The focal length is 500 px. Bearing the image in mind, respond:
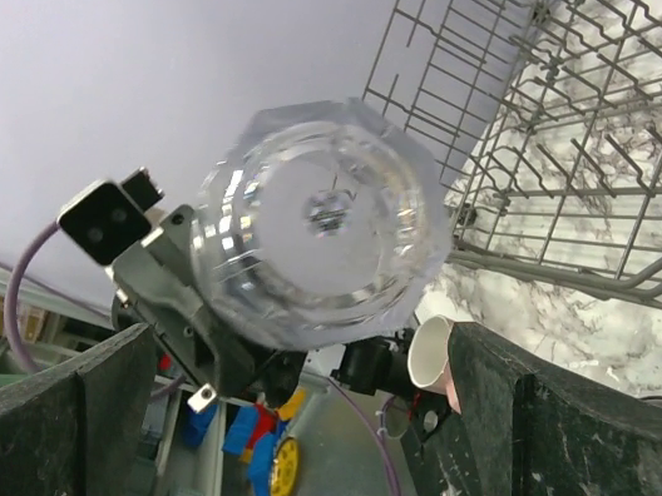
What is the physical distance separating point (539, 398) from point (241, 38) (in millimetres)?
782

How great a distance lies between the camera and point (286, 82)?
0.798m

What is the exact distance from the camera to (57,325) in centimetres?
268.4

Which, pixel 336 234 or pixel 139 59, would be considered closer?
pixel 336 234

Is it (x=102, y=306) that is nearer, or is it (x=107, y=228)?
(x=107, y=228)

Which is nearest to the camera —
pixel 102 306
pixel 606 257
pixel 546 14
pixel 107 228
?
pixel 107 228

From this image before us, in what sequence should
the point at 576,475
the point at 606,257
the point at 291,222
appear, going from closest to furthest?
the point at 576,475, the point at 291,222, the point at 606,257

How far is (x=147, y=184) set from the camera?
0.304m

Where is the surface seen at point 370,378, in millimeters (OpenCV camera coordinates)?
(55, 183, 683)

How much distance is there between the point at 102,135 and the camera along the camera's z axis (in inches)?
30.93

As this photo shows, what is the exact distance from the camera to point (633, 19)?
1.929ft

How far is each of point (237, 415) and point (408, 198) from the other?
2.803 metres

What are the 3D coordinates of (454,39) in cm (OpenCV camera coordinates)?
(19.9, -33.7, 80.8)

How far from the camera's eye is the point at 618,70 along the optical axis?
1.873ft

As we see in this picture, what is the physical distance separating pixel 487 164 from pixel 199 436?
8.856ft

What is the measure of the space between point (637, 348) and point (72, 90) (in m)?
0.814

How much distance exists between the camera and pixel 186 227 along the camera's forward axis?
272 mm

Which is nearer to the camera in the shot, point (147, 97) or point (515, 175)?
point (515, 175)

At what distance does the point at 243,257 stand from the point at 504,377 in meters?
0.064

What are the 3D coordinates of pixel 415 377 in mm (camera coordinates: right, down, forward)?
(95, 146, 553)

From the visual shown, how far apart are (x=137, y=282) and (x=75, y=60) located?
0.635m

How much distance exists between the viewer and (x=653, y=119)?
1.721ft

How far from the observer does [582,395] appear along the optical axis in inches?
3.38
